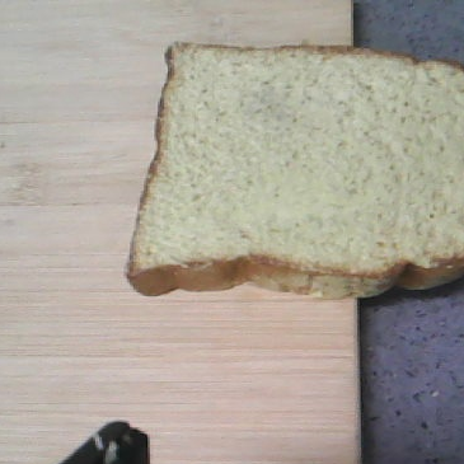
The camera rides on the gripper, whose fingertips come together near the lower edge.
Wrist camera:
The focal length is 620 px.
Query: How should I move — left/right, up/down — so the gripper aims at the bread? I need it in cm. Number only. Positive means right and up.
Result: 0.5, 2.8
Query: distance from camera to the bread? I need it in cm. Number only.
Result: 24.4
